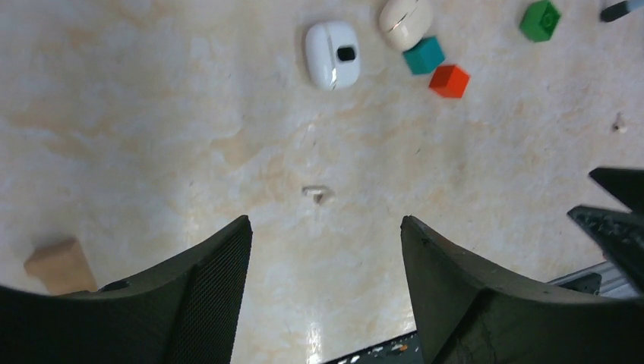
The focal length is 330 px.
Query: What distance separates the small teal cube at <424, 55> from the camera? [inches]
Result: About 11.8 inches.
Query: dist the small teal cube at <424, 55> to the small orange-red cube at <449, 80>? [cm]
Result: About 3.9 centimetres.
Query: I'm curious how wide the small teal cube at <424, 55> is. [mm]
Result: About 33 millimetres.
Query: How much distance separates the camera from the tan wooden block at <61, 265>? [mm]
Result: About 215 millimetres.
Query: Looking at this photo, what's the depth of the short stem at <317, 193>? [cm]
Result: About 30.5 centimetres.
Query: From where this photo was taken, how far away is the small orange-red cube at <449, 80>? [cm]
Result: About 31.9 centimetres.
